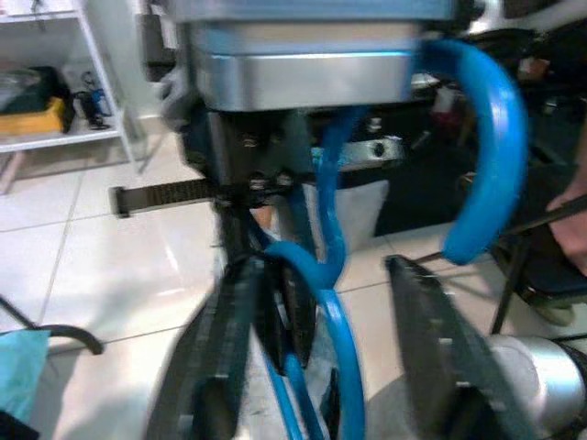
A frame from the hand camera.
deeper object, the spot at pixel 562,312 vs the spot at pixel 295,67: spot at pixel 562,312
the spot at pixel 255,274 range from camera (centimeters): 10
the spot at pixel 504,303 vs the spot at pixel 445,409 depth delta (centimeters): 78
